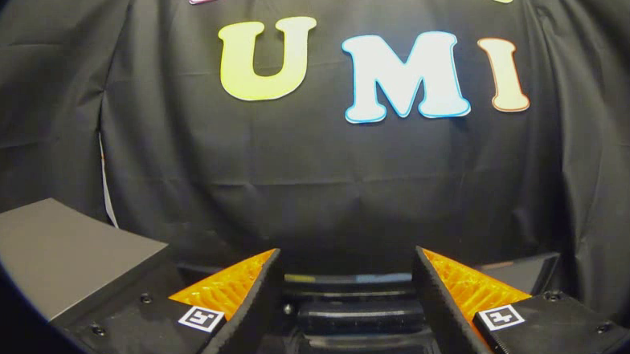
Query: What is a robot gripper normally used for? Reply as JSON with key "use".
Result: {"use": "grasping and holding objects"}
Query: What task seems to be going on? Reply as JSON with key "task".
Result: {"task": "unclear; the gripper is open and empty, facing a wall of cut-out letters"}
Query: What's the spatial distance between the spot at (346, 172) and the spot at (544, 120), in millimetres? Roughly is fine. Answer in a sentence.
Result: A string stretched from the spot at (346, 172) to the spot at (544, 120) would measure 678mm.
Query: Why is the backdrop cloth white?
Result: It isn't; the cloth is black.
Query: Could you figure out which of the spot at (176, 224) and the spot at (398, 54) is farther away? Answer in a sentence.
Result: Ranking the spot at (176, 224) and the spot at (398, 54) by depth, the farther comes out as the spot at (176, 224).
